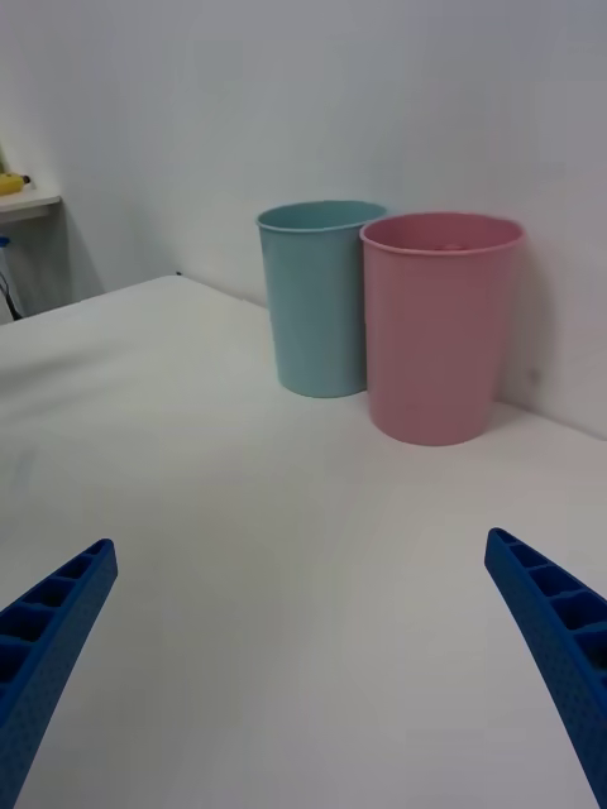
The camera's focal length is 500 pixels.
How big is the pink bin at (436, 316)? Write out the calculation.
Real size ≈ 26.5 cm
Edges: (443, 212), (443, 444)
Size in the image = 444 − 212 = 232 px
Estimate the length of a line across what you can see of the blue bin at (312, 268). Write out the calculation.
Real size ≈ 26.3 cm
Edges: (321, 201), (321, 396)
Size in the image = 396 − 201 = 195 px
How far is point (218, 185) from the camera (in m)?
0.921
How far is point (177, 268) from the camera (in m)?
1.188
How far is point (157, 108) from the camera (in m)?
0.970
